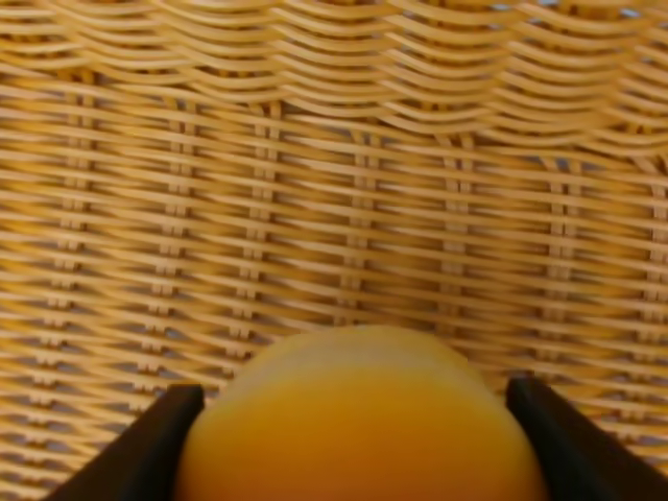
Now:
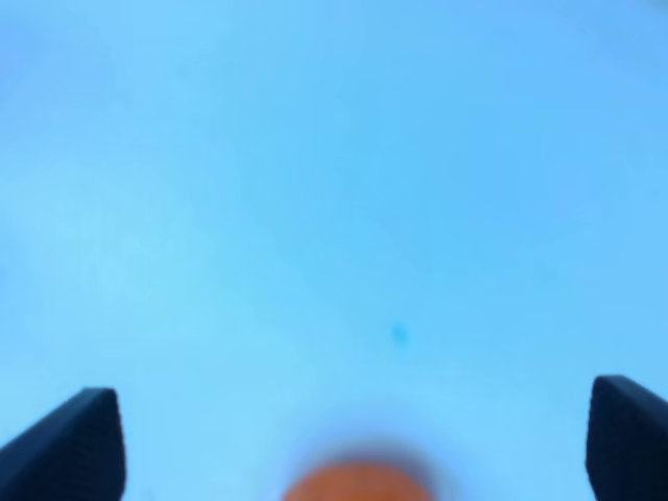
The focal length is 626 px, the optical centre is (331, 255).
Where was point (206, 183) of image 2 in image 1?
out of view
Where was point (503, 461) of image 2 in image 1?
out of view
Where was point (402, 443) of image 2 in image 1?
out of view
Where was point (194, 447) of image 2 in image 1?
out of view
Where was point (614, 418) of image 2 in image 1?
on the gripper
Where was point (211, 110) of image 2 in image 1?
out of view
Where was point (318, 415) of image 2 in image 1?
out of view
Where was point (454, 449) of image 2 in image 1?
out of view
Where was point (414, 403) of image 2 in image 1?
out of view
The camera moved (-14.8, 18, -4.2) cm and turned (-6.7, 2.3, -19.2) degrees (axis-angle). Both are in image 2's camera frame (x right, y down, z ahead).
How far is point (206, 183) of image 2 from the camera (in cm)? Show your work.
Match in image 1: out of view, so can't triangulate
Estimated depth ≈ 25.3 cm
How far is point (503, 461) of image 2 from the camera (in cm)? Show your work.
Match in image 1: out of view, so can't triangulate
Estimated depth ≈ 27.3 cm
